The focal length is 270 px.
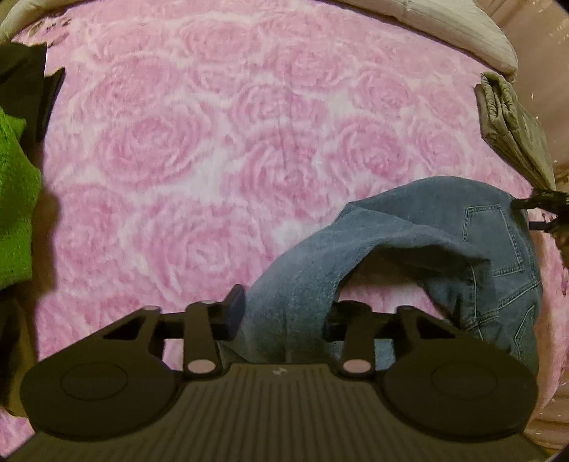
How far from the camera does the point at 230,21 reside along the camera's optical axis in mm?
317

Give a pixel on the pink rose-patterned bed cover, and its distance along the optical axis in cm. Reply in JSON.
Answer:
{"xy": [213, 160], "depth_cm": 25.9}

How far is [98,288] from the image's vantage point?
202 millimetres

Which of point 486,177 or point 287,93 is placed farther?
point 486,177

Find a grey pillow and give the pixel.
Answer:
(444, 25)

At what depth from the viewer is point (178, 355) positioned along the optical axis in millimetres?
195

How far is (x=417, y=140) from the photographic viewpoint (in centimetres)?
33.5

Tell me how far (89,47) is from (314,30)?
1.212ft

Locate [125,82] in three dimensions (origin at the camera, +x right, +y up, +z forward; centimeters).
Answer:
(-20.1, 18.5, 25.6)

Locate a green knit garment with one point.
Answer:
(14, 199)

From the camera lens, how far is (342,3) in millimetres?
400

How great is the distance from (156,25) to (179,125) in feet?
0.736

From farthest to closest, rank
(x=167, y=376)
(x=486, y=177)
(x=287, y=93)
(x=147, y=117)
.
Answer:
(x=486, y=177) → (x=287, y=93) → (x=147, y=117) → (x=167, y=376)

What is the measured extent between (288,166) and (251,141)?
4.8 cm

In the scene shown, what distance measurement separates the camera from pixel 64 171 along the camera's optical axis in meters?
0.215

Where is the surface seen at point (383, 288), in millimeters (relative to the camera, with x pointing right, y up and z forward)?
(108, -65, 267)

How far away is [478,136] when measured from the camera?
0.385m

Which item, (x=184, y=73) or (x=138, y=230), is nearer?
(x=138, y=230)

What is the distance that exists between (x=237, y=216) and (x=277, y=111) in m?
0.136

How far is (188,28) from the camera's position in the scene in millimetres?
298
